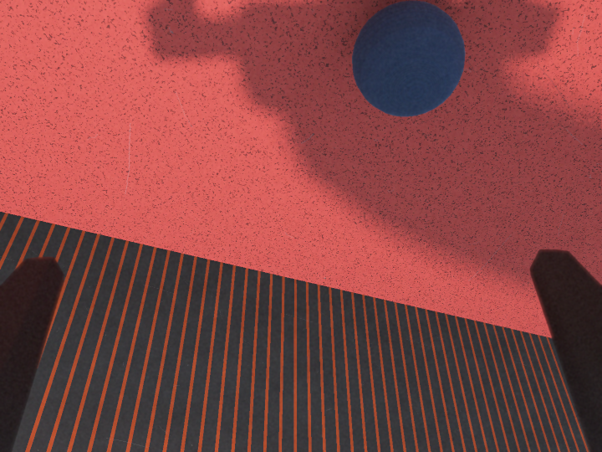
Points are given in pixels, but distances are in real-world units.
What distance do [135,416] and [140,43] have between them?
1.501 ft

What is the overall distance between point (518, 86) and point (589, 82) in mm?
42

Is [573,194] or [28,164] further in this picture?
[573,194]

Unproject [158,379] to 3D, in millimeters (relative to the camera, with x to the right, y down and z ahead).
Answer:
(-174, 187, 640)

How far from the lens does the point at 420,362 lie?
0.812 m

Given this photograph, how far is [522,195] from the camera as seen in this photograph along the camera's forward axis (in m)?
0.385

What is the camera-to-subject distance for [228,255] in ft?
1.429

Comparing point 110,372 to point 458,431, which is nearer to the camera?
point 110,372

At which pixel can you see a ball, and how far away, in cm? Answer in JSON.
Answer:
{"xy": [408, 58], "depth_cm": 24.3}

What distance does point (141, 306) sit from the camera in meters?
0.693

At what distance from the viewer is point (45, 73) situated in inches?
12.06

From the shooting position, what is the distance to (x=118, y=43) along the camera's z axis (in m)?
0.293

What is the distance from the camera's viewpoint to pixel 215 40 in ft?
0.957

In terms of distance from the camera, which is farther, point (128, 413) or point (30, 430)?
point (128, 413)

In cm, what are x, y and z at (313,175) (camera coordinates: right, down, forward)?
(0.9, -3.6, 36.8)

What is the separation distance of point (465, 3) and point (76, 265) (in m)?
0.592

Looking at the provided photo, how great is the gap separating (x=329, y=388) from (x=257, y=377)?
10.3cm

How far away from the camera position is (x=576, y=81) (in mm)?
313
